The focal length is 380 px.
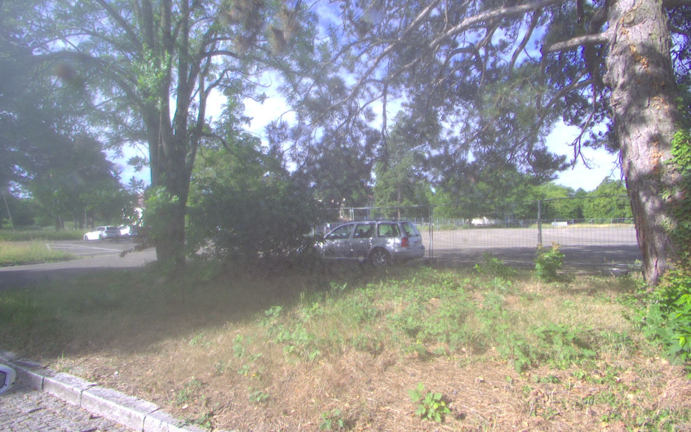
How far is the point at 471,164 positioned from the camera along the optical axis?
1269cm

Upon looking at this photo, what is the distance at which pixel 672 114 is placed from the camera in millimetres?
4673

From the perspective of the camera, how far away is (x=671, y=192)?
443 cm

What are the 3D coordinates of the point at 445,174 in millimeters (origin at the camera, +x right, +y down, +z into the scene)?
(3755, -1499, 14185)

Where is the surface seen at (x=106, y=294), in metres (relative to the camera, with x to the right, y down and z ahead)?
(-4.33, 1.35, 6.82)

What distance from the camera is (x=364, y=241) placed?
37.9 ft

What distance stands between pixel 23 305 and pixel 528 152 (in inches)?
477

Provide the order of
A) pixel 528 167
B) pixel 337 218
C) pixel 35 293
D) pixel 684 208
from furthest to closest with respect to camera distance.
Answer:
pixel 528 167, pixel 337 218, pixel 35 293, pixel 684 208

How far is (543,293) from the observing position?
249 inches

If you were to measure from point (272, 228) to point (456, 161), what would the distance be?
6299 mm

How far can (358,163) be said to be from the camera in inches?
354

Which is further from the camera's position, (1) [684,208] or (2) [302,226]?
(2) [302,226]

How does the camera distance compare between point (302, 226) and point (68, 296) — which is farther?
point (302, 226)

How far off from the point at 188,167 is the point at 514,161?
9.51 metres

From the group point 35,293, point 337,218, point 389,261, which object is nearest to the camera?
point 35,293

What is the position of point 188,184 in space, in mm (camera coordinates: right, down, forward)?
(-3839, -727, 9229)

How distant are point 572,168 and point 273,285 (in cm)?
813

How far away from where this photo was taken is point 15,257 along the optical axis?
52.1 feet

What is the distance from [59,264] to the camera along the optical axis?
47.6ft

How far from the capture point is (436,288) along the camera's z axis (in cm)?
624

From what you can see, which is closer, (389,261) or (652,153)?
(652,153)

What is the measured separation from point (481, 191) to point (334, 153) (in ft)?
18.0

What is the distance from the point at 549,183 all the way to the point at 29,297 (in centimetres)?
1252
